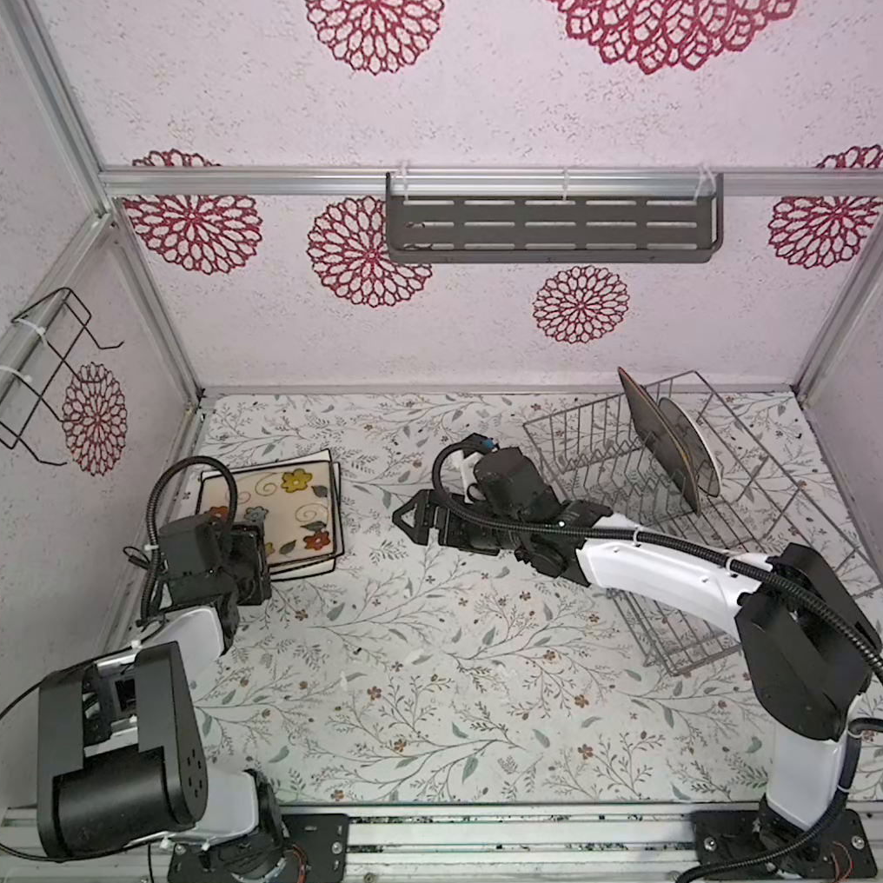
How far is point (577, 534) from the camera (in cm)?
65.0
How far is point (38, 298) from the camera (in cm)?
82.0
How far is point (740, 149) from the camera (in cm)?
92.9
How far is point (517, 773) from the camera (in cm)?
81.5
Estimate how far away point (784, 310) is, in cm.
115.2
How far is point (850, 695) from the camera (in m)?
0.501
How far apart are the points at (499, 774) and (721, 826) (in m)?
0.269
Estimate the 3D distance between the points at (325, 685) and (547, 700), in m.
0.303
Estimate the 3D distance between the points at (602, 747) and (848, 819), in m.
0.294
